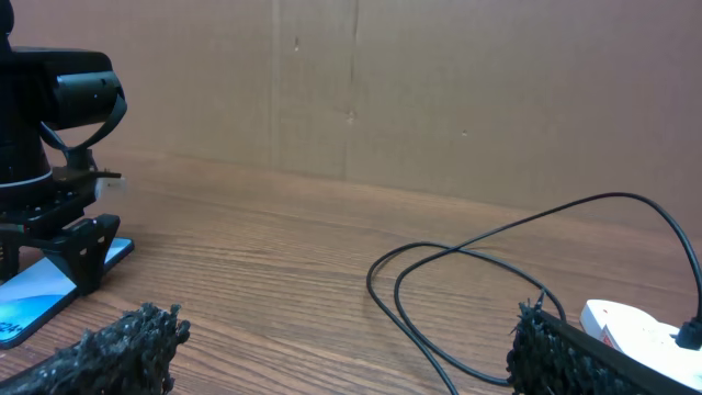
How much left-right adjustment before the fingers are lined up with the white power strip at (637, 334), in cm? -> right by 22.5
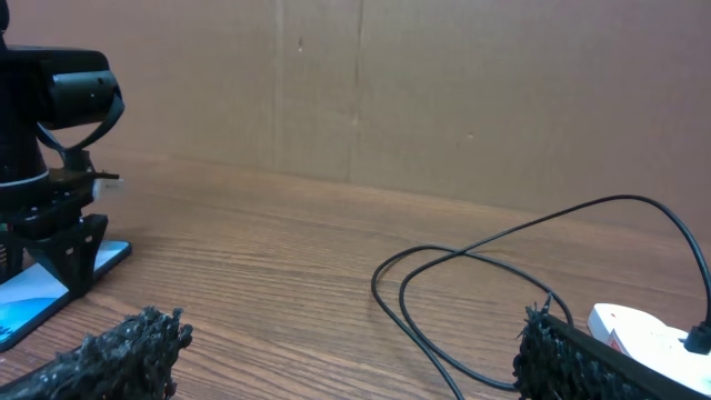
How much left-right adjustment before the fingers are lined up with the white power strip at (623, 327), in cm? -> right by 23.4
